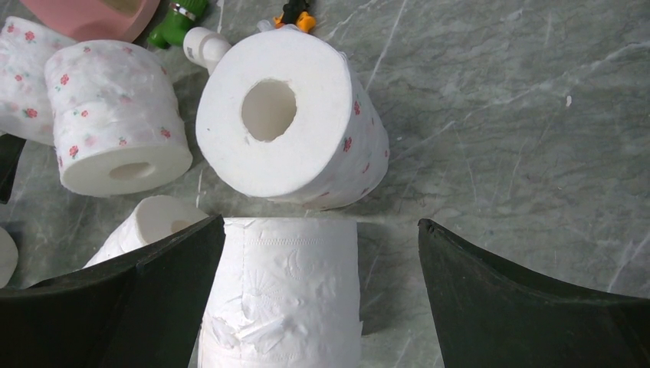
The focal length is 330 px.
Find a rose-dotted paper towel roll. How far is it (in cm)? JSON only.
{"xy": [120, 141], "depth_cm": 27.9}
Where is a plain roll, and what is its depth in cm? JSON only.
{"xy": [280, 323], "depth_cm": 19.5}
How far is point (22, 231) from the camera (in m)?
0.454
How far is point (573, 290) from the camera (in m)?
0.072
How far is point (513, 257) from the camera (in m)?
0.250
